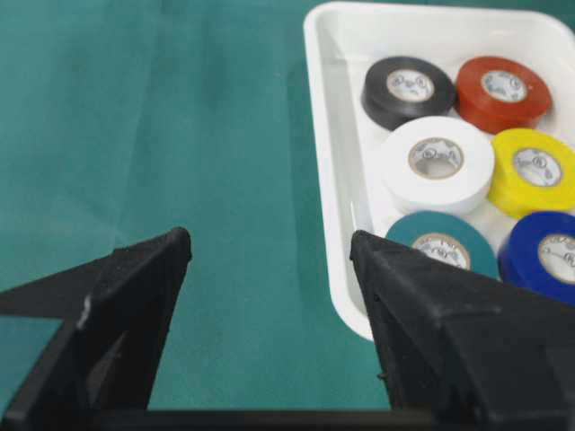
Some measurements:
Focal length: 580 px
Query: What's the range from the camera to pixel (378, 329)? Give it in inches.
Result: around 5.2 inches
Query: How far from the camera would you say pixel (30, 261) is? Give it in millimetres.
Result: around 362 millimetres
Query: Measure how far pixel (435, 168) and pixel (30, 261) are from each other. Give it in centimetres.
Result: around 27.9 centimetres
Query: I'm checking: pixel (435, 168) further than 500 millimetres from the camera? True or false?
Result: false
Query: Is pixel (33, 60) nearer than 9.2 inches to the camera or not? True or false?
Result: false
